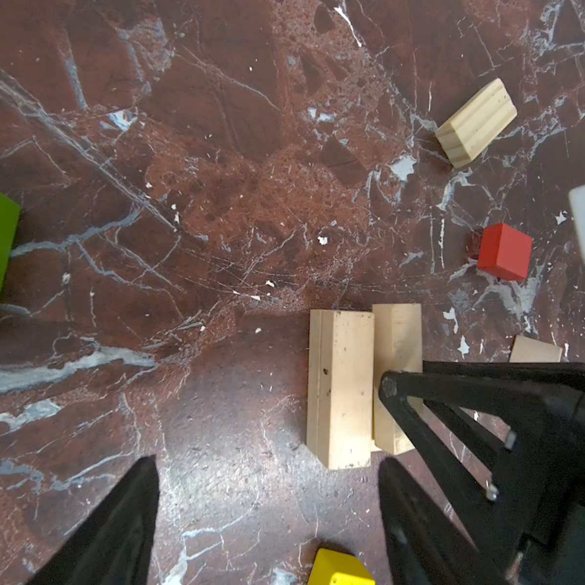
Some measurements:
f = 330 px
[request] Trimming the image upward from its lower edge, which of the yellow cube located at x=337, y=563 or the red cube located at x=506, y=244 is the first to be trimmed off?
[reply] the yellow cube
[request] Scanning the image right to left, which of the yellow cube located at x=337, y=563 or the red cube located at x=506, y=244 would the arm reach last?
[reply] the yellow cube
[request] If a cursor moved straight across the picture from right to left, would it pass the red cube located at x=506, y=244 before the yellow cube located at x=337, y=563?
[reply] yes
